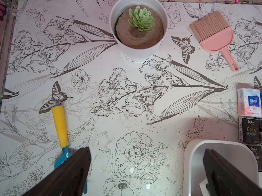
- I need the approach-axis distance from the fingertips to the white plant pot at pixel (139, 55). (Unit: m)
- The white plant pot at pixel (139, 55): 0.232m.
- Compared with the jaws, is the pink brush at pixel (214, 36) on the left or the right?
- Going by the photo, right.
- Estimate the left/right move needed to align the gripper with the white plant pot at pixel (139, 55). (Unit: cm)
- Best guess: 2.3cm to the left.
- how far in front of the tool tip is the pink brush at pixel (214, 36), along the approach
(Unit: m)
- 0.357m more.
